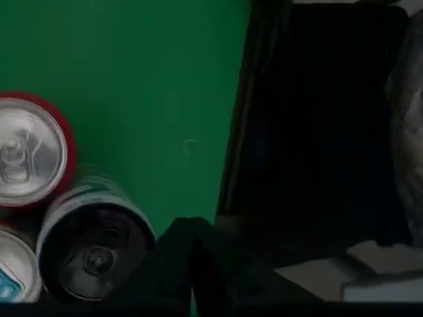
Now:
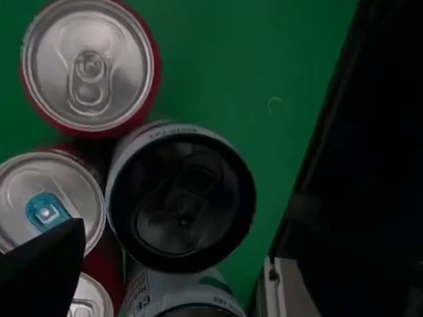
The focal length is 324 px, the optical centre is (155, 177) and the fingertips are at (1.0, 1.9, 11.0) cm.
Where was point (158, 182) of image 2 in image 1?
[77, 243]
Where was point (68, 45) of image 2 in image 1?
out of view
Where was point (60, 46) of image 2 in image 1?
out of view
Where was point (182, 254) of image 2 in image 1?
[100, 296]
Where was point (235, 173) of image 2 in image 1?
[138, 228]
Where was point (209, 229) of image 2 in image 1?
[119, 274]
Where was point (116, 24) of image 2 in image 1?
[30, 116]
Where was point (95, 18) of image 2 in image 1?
[11, 113]
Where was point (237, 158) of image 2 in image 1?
[138, 217]
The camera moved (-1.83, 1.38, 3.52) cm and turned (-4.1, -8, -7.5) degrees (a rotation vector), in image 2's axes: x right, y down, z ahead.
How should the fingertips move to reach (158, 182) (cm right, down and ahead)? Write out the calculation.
Same point in image 1: (77, 243)
Lens distortion: small
With the camera's turn undone = (77, 243) rotated by (4.1, 8, 7.5) degrees = (118, 210)
Disparity in x = 118 - 158 = -40 px
Pixels from centre = 118 - 155 = -37 px
Depth = (focal length * move right - pixels from centre * move ahead) / disparity = (324 * (-1.83) - (-37) * 3.52) / (-40) = (-592.92 - (-130.24)) / (-40) = -462.68 / (-40) = 11.6 cm
Right of the camera = (x - centre x) * depth / focal length = (158 - 155) * 11.6 / 324 = 0.1 cm
Down from the camera = (y - centre y) * depth / focal length = (182 - 177) * 11.6 / 324 = 0.2 cm
Offset = (right, down, depth) - fingertips = (0.1, 0.2, 11.6) - (1.0, 1.9, 11.0) = (-0.9, -1.7, 0.6) cm
Is that point where the fingertips would close? maybe
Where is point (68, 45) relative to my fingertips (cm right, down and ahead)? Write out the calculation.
Same point in image 1: out of view, so can't triangulate
Estimated depth ~ 13.0 cm
Right of the camera = (x - centre x) * depth / focal length = (68 - 155) * 13.0 / 324 = -3.5 cm
Down from the camera = (y - centre y) * depth / focal length = (45 - 177) * 13.0 / 324 = -5.3 cm
Offset = (right, down, depth) - fingertips = (-3.5, -5.3, 13.0) - (1.0, 1.9, 11.0) = (-4.5, -7.2, 2.0) cm
Is that point where the fingertips would close? no
